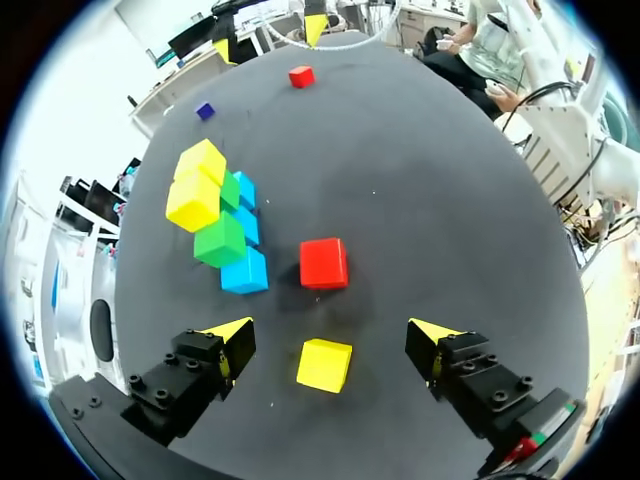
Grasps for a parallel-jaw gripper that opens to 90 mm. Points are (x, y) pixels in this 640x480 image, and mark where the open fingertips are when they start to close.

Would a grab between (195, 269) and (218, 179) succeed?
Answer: No

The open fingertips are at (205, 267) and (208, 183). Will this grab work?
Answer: No

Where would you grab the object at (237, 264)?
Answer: [[182, 233], [230, 154]]

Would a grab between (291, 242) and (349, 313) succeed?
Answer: Yes

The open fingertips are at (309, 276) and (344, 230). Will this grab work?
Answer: No

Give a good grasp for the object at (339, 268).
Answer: [[295, 270], [360, 265]]

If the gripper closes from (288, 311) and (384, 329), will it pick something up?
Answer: No

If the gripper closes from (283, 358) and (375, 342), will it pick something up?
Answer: Yes

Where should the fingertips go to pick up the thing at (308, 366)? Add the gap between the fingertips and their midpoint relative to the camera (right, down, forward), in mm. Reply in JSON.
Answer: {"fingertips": [[295, 353], [363, 368]], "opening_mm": 53, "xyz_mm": [-1, 87, 139]}

